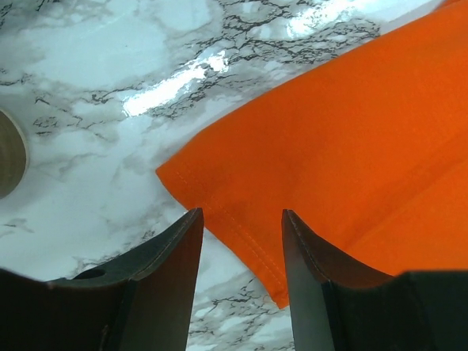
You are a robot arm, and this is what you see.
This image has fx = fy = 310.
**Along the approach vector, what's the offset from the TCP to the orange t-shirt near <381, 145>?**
7 cm

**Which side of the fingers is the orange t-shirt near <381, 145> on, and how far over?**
Right 9 cm

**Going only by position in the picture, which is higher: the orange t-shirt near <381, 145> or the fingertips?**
The orange t-shirt near <381, 145>

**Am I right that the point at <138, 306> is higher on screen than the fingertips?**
No

